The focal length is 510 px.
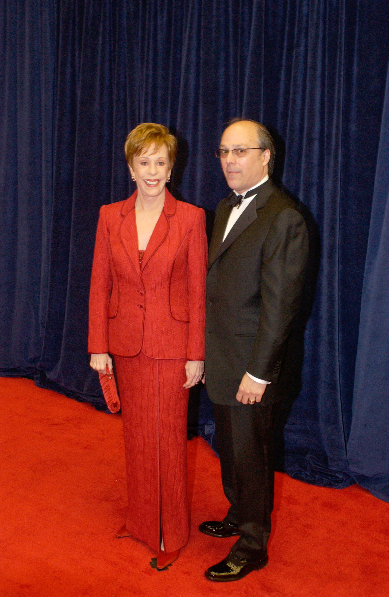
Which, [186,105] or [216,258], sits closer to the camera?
[216,258]

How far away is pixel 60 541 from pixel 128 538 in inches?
11.1

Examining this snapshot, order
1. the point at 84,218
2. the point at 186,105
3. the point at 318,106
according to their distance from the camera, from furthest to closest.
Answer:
1. the point at 84,218
2. the point at 186,105
3. the point at 318,106

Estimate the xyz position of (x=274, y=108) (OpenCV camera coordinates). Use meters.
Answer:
(0.46, -1.08, 2.93)

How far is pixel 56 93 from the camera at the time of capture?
403 centimetres

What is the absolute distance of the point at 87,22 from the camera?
3699mm

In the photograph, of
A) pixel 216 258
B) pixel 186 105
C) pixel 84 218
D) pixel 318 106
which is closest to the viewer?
pixel 216 258

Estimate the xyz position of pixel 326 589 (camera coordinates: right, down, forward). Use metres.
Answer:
(0.50, 1.10, 1.93)

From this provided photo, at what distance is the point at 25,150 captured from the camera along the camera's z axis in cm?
417

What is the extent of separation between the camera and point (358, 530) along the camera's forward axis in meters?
2.32

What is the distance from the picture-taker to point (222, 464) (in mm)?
2080

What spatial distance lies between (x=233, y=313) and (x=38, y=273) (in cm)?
290

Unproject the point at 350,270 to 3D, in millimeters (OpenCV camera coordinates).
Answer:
(847, -155, 2783)

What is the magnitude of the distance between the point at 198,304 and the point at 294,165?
1334mm

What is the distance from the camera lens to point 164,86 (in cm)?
338

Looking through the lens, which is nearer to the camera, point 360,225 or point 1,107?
point 360,225

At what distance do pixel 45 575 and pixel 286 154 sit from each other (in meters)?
2.34

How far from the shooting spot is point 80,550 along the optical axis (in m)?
2.08

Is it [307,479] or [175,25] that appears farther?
[175,25]

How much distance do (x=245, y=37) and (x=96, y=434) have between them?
100 inches

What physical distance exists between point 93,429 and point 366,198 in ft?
7.08

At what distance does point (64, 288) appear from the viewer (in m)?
4.05

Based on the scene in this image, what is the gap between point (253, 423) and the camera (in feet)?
6.13
